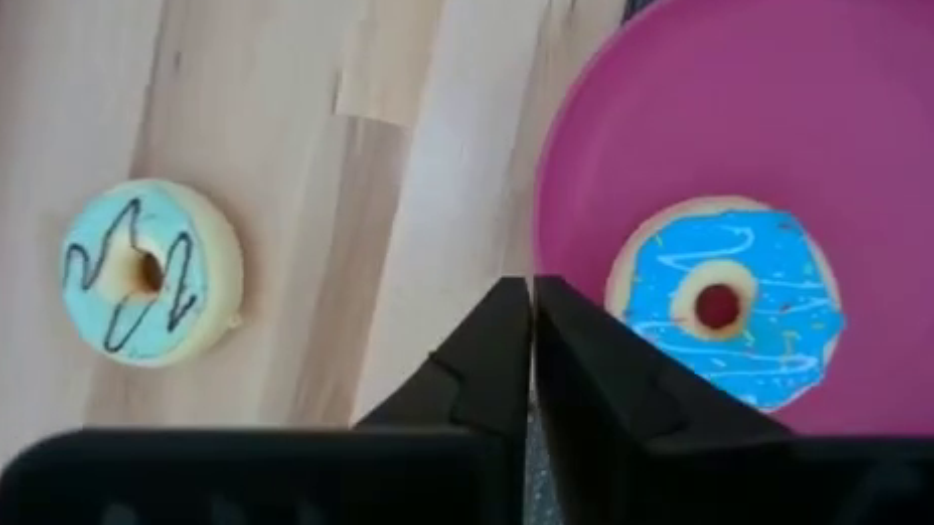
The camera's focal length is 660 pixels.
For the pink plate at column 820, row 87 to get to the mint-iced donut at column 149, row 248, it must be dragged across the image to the left.
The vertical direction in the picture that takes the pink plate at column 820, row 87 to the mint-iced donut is down.
